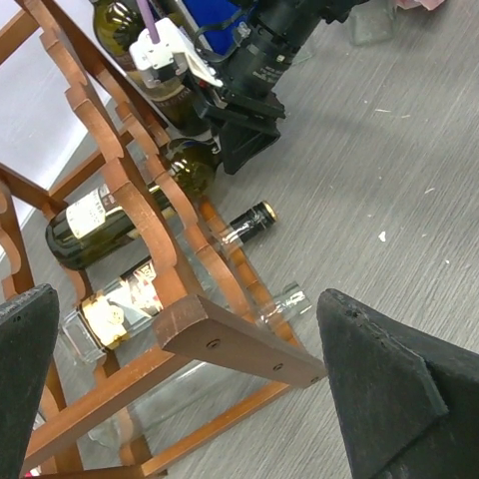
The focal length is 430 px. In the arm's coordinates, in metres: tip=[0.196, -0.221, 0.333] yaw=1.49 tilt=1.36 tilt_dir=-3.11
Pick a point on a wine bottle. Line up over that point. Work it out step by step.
Wine bottle: at (92, 229)
Spot straight below the gripper: (351, 394)
Gap right in the picture: about -0.236 m
Gap up in the picture: about 0.182 m
Picture right, in the arm's axes = (cos(yaw), sin(yaw)) = (cos(1.49), sin(1.49)) = (0.081, 0.997)
Picture up, in the arm's axes = (-sin(yaw), cos(yaw)) = (-0.997, 0.081)
Move = gap right * picture right + gap up * picture up = -0.236 * (0.081, 0.997) + 0.182 * (-0.997, 0.081) = (-0.201, -0.221) m
Target = tip + move = (0.196, -0.221) + (-0.201, -0.221) = (-0.005, -0.442) m
Length of the move = sqrt((-0.201)^2 + (-0.221)^2) = 0.299 m
Lined up already (within 0.02 m)? 0.299 >= 0.02, so no
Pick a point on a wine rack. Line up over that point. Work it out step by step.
Wine rack: at (195, 324)
Spot straight below the gripper: (351, 394)
Gap right in the picture: about -0.026 m
Gap up in the picture: about 0.006 m
Picture right, in the arm's axes = (cos(yaw), sin(yaw)) = (cos(1.49), sin(1.49)) = (0.081, 0.997)
Picture up, in the arm's axes = (-sin(yaw), cos(yaw)) = (-0.997, 0.081)
Move = gap right * picture right + gap up * picture up = -0.026 * (0.081, 0.997) + 0.006 * (-0.997, 0.081) = (-0.008, -0.025) m
Target = tip + move = (0.196, -0.221) + (-0.008, -0.025) = (0.188, -0.246) m
Length of the move = sqrt((-0.008)^2 + (-0.025)^2) = 0.026 m
Lined up already (within 0.02 m)? 0.026 >= 0.02, so no
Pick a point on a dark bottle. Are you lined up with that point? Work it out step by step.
Dark bottle: at (118, 20)
Spot straight below the gripper: (351, 394)
Gap right in the picture: about -0.143 m
Gap up in the picture: about 0.361 m
Picture right, in the arm's axes = (cos(yaw), sin(yaw)) = (cos(1.49), sin(1.49)) = (0.081, 0.997)
Picture up, in the arm's axes = (-sin(yaw), cos(yaw)) = (-0.997, 0.081)
Move = gap right * picture right + gap up * picture up = -0.143 * (0.081, 0.997) + 0.361 * (-0.997, 0.081) = (-0.371, -0.113) m
Target = tip + move = (0.196, -0.221) + (-0.371, -0.113) = (-0.175, -0.334) m
Length of the move = sqrt((-0.371)^2 + (-0.113)^2) = 0.388 m
Lined up (within 0.02 m)? 0.388 >= 0.02, so no
